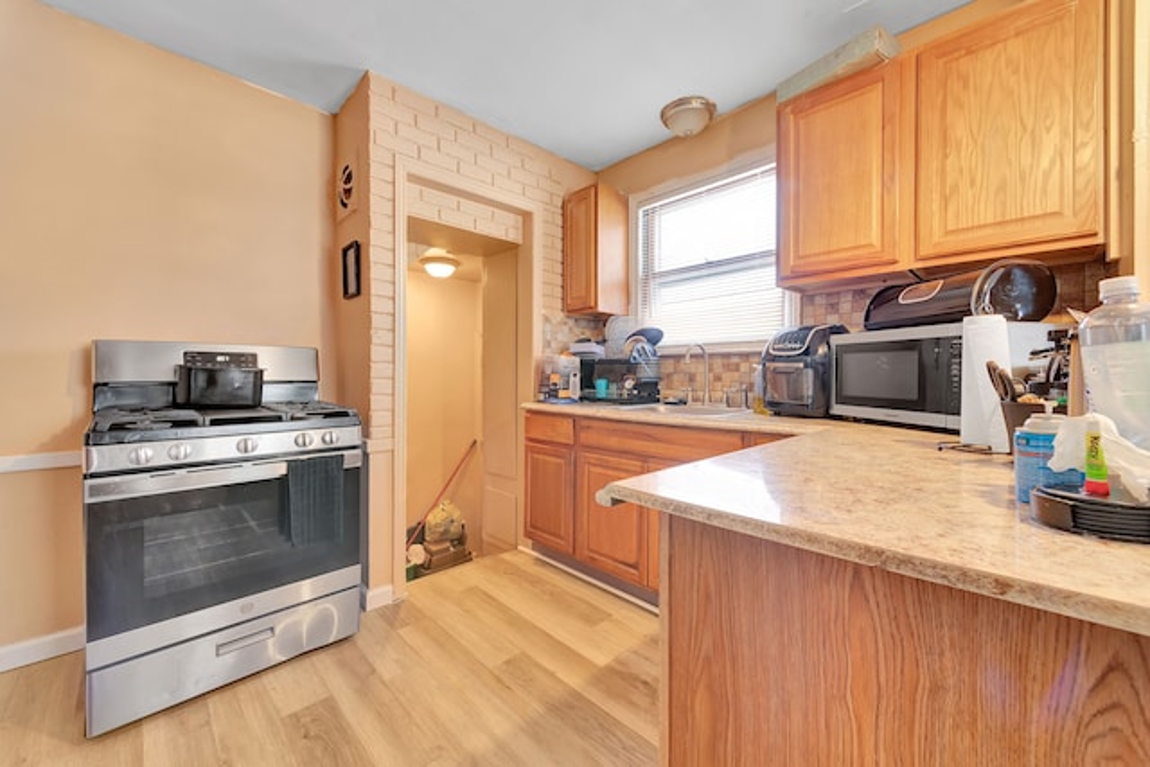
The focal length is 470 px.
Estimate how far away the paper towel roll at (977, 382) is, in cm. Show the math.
Opposite edges: (987, 315), (984, 447)
Real size ≈ 30.9 cm
Apparent size = √((987 − 984)² + (447 − 315)²) = 132 px
Distance from the camera = focal length × real size / apparent size = 470 × 30.9 / 132 = 110.0 cm
